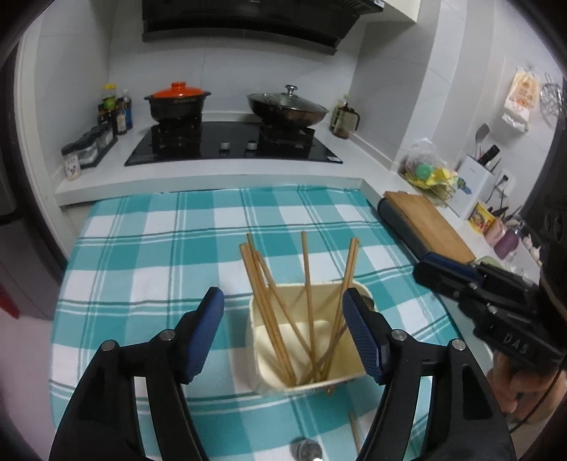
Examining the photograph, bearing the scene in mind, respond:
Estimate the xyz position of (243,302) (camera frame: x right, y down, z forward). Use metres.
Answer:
(-0.065, 0.117, 0.361)

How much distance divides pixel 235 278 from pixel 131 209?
0.337 meters

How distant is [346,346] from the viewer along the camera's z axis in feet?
0.957

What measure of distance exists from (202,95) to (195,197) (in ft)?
1.274

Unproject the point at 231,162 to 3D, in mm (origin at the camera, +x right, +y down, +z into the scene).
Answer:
(-145, -210, 602)

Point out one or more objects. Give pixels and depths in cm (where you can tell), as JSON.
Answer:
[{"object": "cream square holder", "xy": [340, 375]}, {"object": "teal checked cloth", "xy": [149, 255], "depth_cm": 38.4}]

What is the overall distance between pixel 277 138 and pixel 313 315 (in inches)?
26.56

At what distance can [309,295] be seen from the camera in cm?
27.9

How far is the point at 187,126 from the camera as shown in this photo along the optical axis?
67.0cm

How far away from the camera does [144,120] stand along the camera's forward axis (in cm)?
79.5

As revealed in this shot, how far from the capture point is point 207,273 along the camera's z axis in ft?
1.270

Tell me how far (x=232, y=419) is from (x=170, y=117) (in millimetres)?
812

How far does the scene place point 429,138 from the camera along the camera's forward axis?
29.01 inches

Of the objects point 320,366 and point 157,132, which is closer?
point 320,366

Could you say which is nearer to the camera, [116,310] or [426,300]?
[116,310]

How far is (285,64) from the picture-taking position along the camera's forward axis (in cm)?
81.3

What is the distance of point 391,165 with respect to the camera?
0.803 meters
